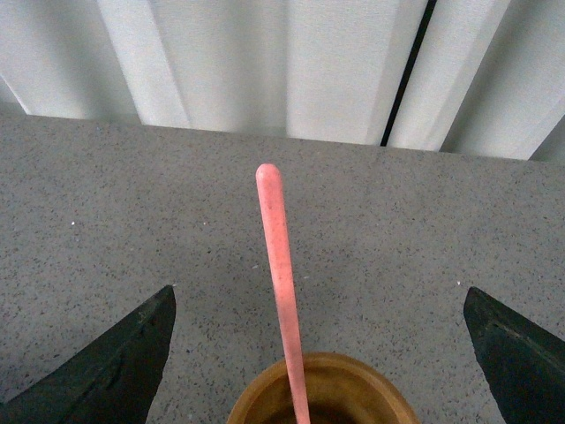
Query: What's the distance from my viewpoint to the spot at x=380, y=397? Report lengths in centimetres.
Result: approximately 14.5 centimetres
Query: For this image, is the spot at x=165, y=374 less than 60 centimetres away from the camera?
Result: yes
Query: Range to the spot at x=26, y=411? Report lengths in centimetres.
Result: approximately 5.8 centimetres
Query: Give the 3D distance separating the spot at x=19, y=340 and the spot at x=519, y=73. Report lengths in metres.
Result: approximately 0.524 metres
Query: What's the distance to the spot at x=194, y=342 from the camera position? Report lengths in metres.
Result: approximately 0.277 metres
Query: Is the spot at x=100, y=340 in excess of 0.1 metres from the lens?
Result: no
